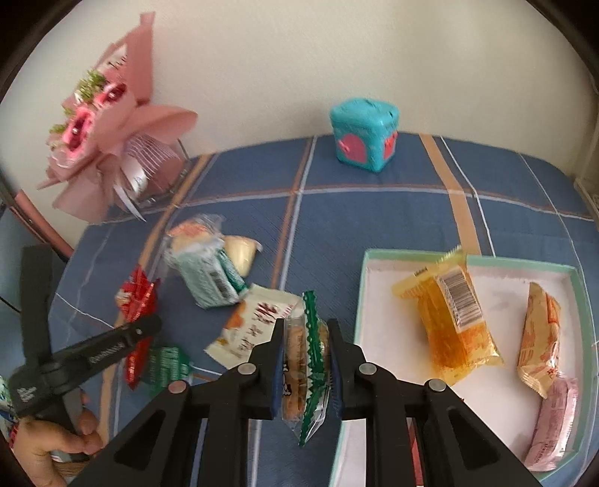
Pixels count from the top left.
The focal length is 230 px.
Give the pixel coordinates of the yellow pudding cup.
No yellow pudding cup in view, so I can't say.
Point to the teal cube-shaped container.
x=363, y=139
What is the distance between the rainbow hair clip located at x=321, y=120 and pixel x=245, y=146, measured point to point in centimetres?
I can't spot any rainbow hair clip.
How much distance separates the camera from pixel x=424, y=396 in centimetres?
6.3 cm
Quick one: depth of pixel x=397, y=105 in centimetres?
30.4 cm
